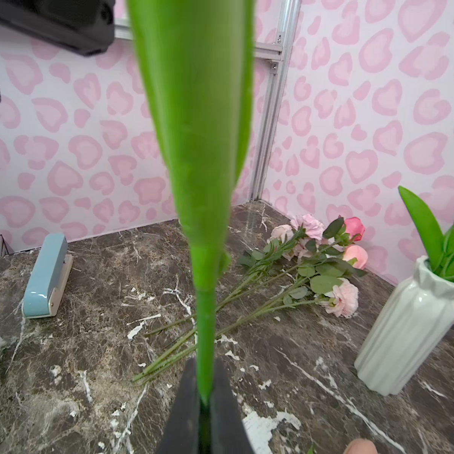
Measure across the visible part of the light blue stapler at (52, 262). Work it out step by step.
Real size ≈ 14.7 cm
Edges: (36, 318), (62, 233)
Size in the image = sqrt((62 - 36)^2 + (318 - 233)^2) = 89 px
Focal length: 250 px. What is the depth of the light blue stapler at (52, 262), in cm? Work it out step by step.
Distance from the camera = focal length * real size / size in the image = 250 * 14.7 / 89 = 41.3 cm
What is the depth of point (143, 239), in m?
0.604
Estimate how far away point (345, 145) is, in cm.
61.5
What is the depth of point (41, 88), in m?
0.493
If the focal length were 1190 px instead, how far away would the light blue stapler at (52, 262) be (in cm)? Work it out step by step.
Distance from the camera = focal length * real size / size in the image = 1190 * 14.7 / 89 = 196.6 cm
